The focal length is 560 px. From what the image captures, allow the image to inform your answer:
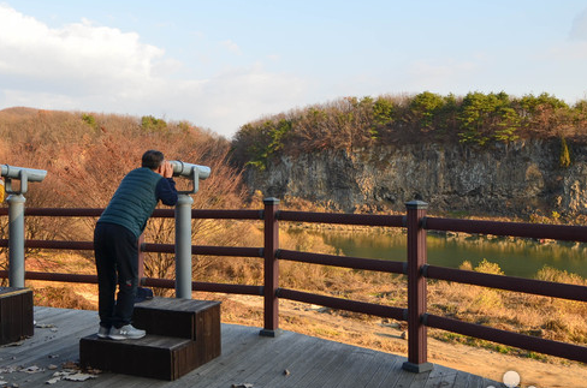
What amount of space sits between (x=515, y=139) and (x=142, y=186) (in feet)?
143

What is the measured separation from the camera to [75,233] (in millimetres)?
13552

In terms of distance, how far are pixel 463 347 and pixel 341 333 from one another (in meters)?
2.45

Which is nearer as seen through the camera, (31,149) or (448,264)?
(31,149)

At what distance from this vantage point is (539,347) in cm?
386

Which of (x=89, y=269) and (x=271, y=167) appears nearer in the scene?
(x=89, y=269)

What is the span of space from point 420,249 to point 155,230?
309 inches

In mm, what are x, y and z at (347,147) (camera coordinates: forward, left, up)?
(48604, -4600, 4077)

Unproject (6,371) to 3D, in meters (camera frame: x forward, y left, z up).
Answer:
(4.36, 2.26, -1.40)

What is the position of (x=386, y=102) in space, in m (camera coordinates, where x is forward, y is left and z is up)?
(50.04, -8.27, 8.16)

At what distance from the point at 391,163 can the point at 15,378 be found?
44.8 metres

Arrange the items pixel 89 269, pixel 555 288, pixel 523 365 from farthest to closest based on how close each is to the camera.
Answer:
pixel 89 269 > pixel 523 365 > pixel 555 288

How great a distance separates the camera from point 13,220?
5.70 m

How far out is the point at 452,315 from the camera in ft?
48.2

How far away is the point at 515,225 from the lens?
409 cm

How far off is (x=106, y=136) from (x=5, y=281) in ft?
14.1

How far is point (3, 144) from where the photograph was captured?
17.2 m

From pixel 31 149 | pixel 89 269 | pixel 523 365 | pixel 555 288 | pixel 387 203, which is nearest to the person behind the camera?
pixel 555 288

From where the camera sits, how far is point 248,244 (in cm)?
1591

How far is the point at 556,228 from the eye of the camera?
12.5 feet

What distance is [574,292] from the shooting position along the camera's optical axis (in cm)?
370

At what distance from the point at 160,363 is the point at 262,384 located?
79 centimetres

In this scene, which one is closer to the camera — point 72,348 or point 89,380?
point 89,380
